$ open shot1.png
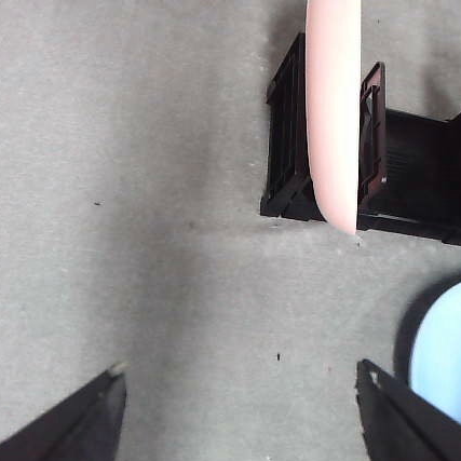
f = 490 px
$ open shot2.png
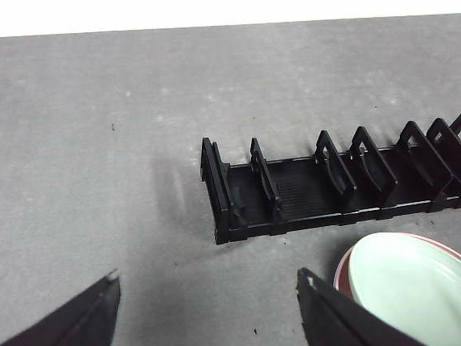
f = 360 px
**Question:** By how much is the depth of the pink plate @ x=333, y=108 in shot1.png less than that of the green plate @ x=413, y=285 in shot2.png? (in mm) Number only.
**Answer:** 190

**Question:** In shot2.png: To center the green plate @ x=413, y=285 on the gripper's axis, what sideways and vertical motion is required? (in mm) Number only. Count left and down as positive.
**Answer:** -246, +190

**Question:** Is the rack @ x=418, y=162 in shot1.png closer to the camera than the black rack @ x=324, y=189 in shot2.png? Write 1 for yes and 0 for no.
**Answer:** 1

